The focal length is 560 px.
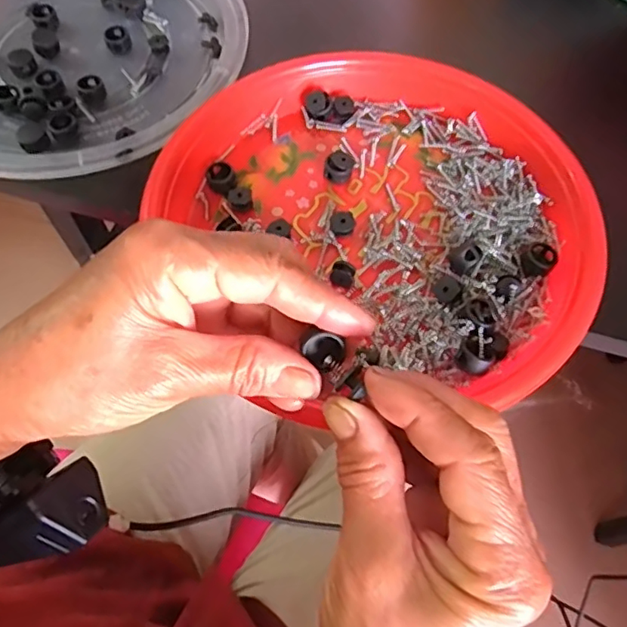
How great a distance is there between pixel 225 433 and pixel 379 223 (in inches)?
11.29

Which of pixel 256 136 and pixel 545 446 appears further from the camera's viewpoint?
pixel 545 446

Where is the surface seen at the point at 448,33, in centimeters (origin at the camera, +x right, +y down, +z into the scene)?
(14.4, -29.8, 59.5)

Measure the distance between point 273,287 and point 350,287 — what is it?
0.116 m

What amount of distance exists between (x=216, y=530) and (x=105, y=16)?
0.432 meters

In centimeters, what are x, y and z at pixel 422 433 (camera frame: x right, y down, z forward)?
(3.5, 3.8, 17.7)

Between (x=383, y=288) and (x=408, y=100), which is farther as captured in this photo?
(x=408, y=100)

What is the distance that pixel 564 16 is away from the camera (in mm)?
487

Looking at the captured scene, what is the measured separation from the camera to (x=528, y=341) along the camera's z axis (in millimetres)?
275

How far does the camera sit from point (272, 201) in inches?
12.96

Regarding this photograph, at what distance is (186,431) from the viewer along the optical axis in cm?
50.4

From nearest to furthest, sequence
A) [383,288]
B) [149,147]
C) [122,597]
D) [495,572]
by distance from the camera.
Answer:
[495,572] → [383,288] → [149,147] → [122,597]

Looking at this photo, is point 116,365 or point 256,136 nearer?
point 116,365

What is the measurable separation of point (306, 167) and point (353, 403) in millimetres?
193

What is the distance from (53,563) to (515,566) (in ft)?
1.272

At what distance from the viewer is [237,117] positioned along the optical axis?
347 mm

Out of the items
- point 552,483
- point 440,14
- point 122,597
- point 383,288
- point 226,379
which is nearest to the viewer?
point 226,379

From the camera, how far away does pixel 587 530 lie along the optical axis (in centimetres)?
96.5

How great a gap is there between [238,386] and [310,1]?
47.5 centimetres

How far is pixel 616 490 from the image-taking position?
1.027 meters

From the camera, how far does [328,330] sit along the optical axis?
0.199 metres

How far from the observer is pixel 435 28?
0.600 meters

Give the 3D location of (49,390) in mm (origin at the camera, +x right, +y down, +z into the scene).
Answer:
(-83, 24, 176)
